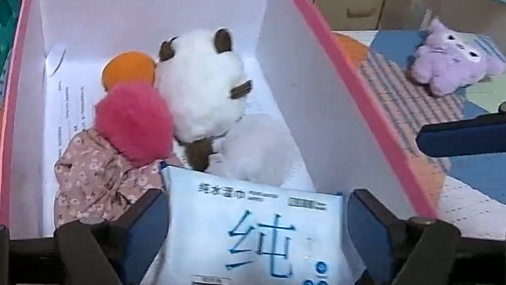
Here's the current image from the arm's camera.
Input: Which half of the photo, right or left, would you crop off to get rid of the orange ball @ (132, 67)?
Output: Left.
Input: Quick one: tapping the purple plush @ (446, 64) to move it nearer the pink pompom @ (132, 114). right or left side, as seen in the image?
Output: Right.
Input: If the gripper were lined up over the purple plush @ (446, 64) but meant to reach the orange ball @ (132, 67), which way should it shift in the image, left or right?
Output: Left.
